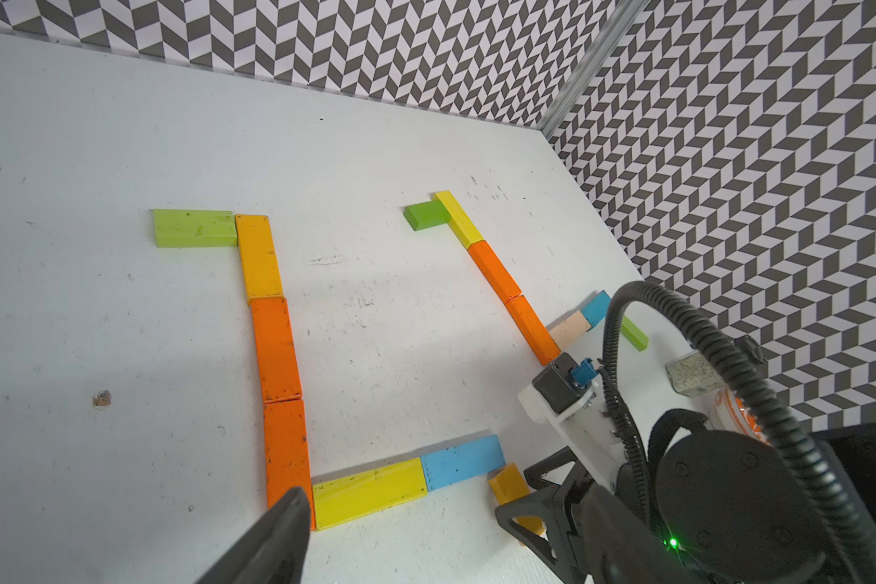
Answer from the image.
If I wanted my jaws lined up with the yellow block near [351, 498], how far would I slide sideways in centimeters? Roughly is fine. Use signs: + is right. -6
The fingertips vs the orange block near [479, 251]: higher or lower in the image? lower
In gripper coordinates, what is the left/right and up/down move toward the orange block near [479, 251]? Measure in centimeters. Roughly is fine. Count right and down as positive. 7, 8
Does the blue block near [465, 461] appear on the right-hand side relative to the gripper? yes
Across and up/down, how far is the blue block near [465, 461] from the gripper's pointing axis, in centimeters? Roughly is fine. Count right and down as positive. 3, 18
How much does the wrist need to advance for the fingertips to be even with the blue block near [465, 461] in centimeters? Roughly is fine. 16
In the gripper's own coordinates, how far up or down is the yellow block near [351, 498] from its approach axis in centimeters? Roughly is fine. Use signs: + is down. 16
